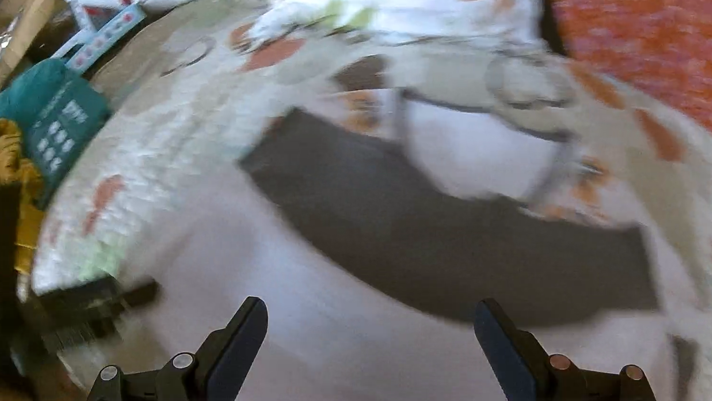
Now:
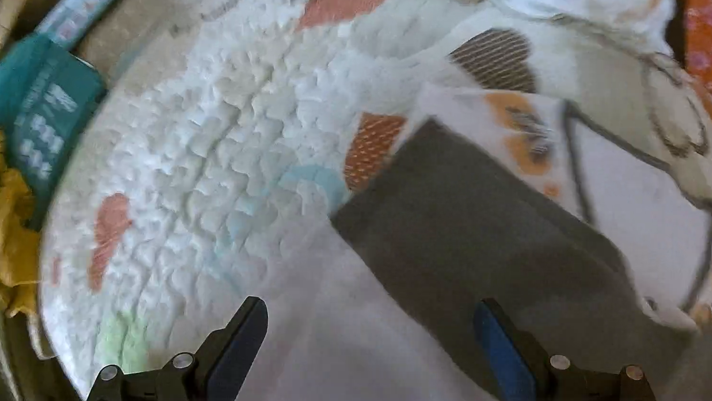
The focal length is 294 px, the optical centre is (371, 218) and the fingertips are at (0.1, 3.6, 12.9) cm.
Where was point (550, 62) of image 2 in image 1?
[403, 69]
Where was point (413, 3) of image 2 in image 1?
[317, 48]
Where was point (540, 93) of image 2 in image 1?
[387, 88]
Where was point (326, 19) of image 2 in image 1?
[261, 65]
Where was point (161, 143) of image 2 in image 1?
[150, 141]
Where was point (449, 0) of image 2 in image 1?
[340, 43]
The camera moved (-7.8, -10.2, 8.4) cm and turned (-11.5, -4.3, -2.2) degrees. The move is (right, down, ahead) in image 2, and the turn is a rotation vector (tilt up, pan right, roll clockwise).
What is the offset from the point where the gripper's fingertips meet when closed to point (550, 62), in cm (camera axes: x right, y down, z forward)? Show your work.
In image 1: (403, 69)
Lens distortion: too large to triangulate
Depth ≈ 17.6 cm
Right of the camera ≈ 14.2 cm
Down from the camera ≈ -12.4 cm
Offset = (right, down, depth) - fingertips = (14.2, -12.4, 17.6) - (0.1, 3.6, 12.9) = (14.1, -16.0, 4.7) cm
Would the fingertips close on that exact spot? no
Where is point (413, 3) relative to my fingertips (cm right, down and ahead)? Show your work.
In image 1: (317, 48)
Lens distortion: too large to triangulate
Depth ≈ 21.1 cm
Right of the camera ≈ 3.8 cm
Down from the camera ≈ -19.5 cm
Offset = (right, down, depth) - fingertips = (3.8, -19.5, 21.1) - (0.1, 3.6, 12.9) = (3.7, -23.1, 8.2) cm
Would the fingertips close on that exact spot? no
